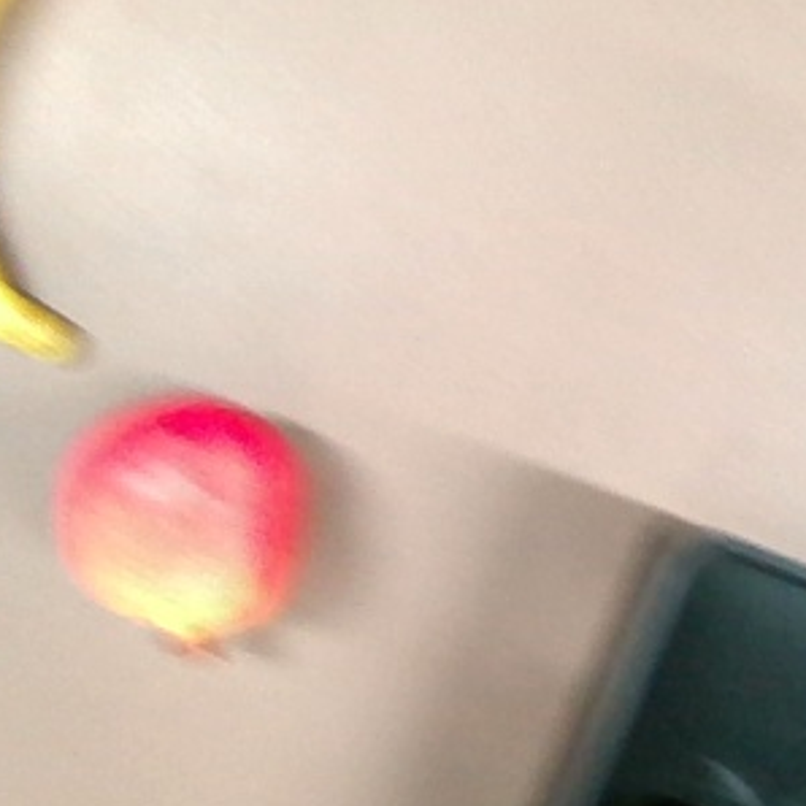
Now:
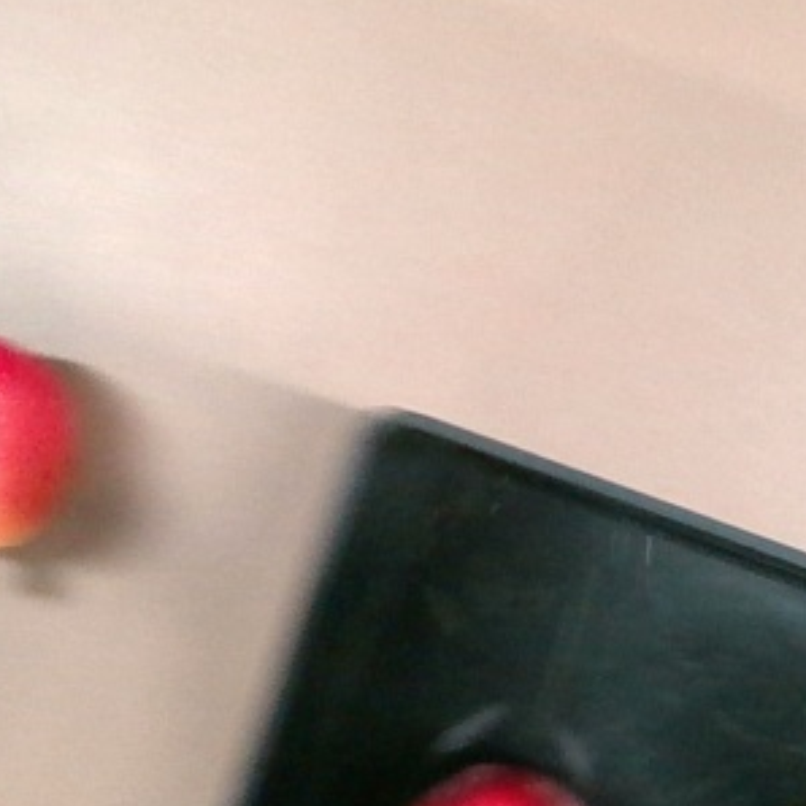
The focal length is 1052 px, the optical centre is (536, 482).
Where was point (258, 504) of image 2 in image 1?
[482, 572]
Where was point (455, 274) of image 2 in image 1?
[692, 356]
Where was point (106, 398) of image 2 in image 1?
[335, 464]
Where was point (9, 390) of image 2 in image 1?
[265, 473]
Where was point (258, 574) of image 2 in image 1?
[478, 640]
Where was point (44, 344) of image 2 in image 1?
[273, 406]
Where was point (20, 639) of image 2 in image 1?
[235, 695]
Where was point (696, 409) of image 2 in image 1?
out of view
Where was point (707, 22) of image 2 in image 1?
out of view
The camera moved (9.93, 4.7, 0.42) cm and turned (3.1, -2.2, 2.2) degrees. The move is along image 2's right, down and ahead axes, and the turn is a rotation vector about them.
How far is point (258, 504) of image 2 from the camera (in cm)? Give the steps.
In image 1: (482, 572)
Lens distortion: small
Corrected for the turn = (482, 572) rotated by (-3.1, 2.2, -2.2) degrees = (527, 631)
Shift in x = 527 − 258 = 269 px
Pixels from centre = 527 − 536 = -9 px
Depth = (focal length × move right − pixels from centre × move ahead) / shift = (1052 × 9.93 − (-9) × 0.42) / 269 = (10446.36 − (-3.78)) / 269 = 10450.14 / 269 = 38.8 cm
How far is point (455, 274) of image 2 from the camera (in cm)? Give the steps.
In image 1: (692, 356)
Lens distortion: small
Corrected for the turn = (692, 356) rotated by (-3.1, 2.2, -2.2) degrees = (729, 406)
Shift in x = 729 − 455 = 274 px
Pixels from centre = 729 − 536 = 193 px
Depth = (focal length × move right − pixels from centre × move ahead) / shift = (1052 × 9.93 − 193 × 0.42) / 274 = (10446.36 − 81.06) / 274 = 10365.3 / 274 = 37.8 cm
